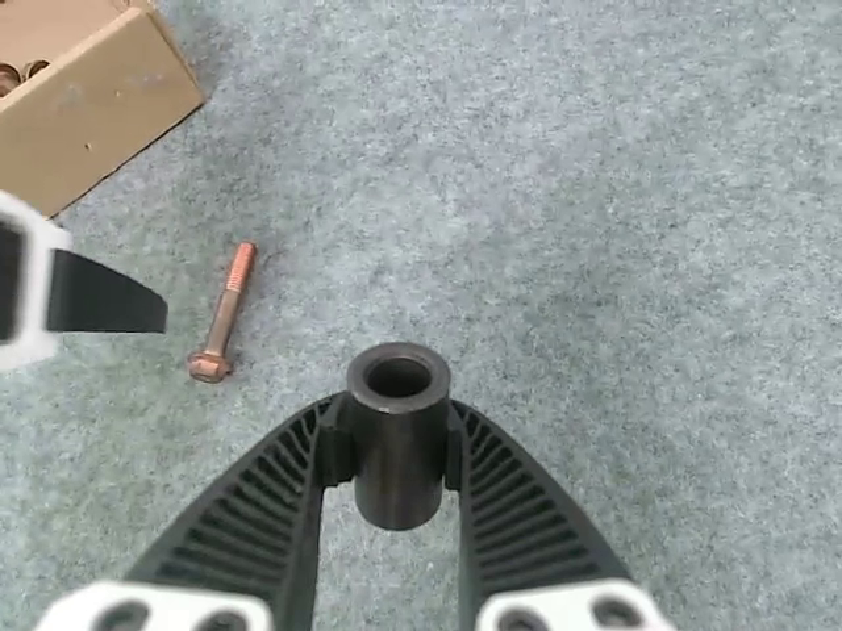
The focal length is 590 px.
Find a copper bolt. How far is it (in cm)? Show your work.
Position in the image: (208, 367)
Opposite edges: (206, 382), (232, 262)
Apparent size = √((232 - 206)² + (382 - 262)²) = 123 px
Physical size ≈ 6.2 cm
Distance from the camera = focal length · physical size / apparent size = 590 · 6.2 / 123 = 29.7 cm
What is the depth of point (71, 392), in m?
0.30
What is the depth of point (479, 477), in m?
0.11
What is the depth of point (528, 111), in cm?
32.6
